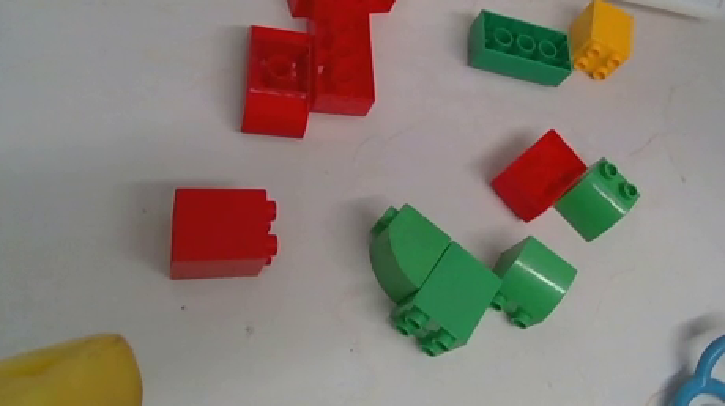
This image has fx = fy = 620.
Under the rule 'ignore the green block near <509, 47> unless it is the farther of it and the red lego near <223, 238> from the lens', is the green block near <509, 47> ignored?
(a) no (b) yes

a

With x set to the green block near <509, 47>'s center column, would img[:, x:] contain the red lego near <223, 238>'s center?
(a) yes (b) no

b

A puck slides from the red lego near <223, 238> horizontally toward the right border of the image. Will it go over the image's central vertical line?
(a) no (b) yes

b

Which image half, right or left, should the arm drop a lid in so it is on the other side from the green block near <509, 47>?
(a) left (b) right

a

